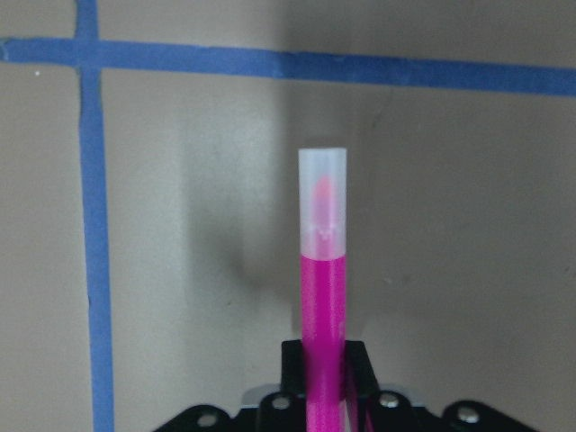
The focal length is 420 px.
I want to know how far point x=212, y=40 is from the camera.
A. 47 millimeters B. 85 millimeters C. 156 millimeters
C
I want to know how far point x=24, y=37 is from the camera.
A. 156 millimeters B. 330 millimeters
A
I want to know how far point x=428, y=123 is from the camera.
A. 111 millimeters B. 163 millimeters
B
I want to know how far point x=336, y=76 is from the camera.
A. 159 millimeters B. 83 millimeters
A
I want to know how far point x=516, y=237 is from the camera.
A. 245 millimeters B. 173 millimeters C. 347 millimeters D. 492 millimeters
B
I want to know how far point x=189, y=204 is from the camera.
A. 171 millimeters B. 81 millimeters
A
